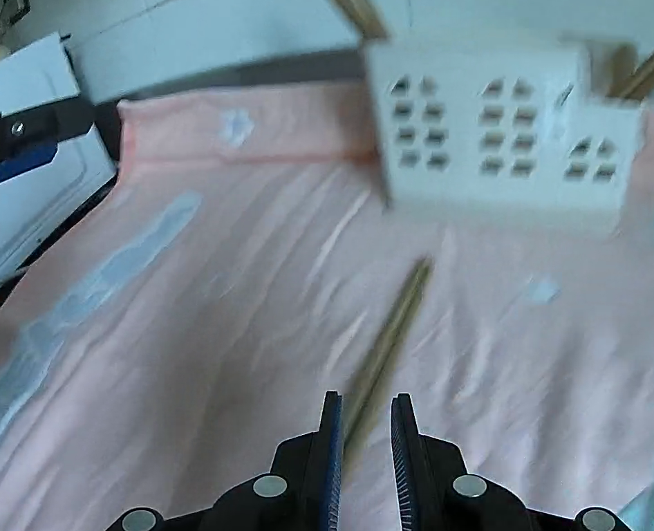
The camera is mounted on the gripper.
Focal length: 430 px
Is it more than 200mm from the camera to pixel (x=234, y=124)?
yes

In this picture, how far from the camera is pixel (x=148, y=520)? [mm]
64mm

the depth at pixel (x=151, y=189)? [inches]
20.1in

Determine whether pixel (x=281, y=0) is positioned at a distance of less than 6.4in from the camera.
no

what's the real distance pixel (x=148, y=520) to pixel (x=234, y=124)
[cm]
47.7cm

